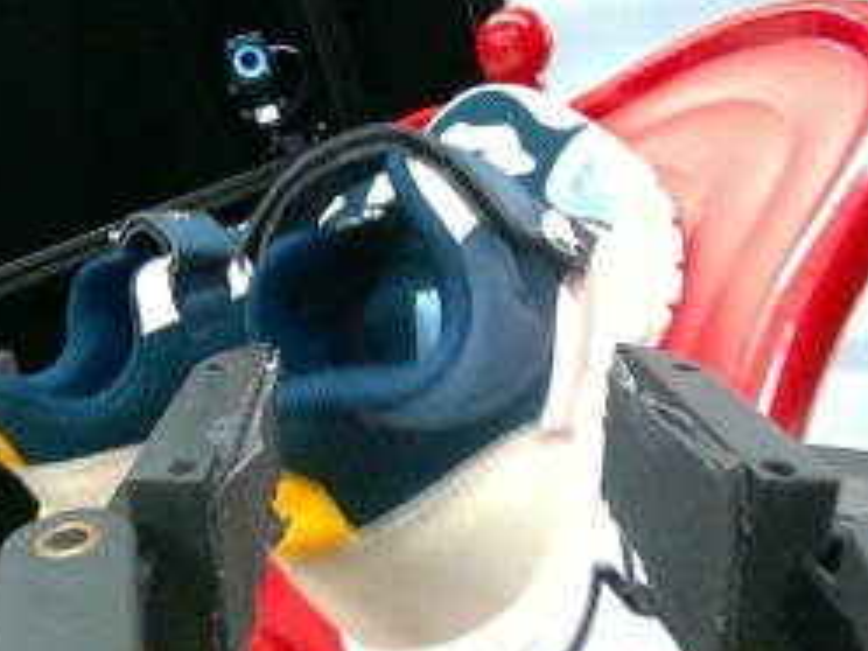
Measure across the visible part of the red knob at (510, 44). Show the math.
Physical size ≈ 3.1 cm
Edges: (476, 39), (552, 51)
Size in the image = √((552 - 476)² + (51 - 39)²) = 77 px
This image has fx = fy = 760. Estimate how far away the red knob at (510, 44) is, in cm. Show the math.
Distance from the camera = focal length × physical size / size in the image = 760 × 3.1 / 77 = 30.6 cm
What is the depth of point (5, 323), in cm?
111.2
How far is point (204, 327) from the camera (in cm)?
25.3
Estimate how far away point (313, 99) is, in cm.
145.8
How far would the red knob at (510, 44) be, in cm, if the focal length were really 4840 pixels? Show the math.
Distance from the camera = focal length × physical size / size in the image = 4840 × 3.1 / 77 = 194.9 cm
